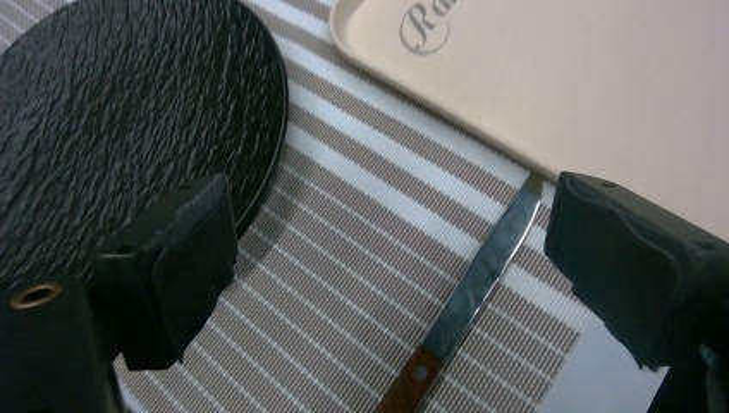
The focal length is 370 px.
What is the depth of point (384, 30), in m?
0.22
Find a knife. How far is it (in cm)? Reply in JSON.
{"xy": [406, 393], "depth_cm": 16.5}
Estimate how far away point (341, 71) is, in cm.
22.3
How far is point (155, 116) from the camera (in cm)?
21.8
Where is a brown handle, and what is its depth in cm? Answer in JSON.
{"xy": [418, 374], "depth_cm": 16.5}
